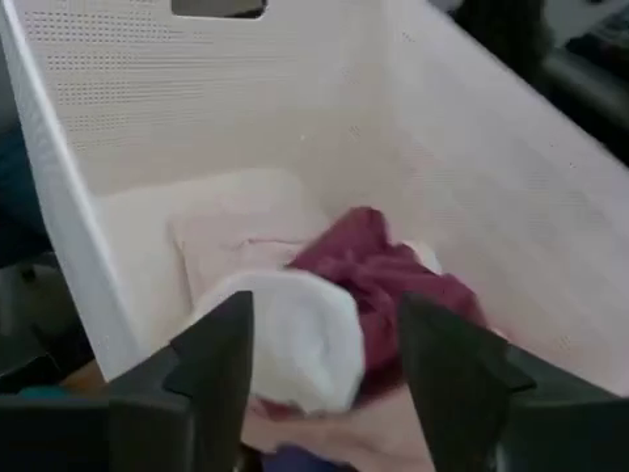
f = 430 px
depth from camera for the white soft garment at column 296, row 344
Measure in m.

0.206 meters

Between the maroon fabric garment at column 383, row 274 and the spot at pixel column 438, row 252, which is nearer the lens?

The maroon fabric garment at column 383, row 274

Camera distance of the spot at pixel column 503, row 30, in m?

0.363 meters

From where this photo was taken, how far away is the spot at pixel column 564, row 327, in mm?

316 millimeters

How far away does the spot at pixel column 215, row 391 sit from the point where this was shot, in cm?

6.8 centimeters

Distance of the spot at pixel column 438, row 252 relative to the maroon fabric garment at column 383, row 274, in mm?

150 millimeters

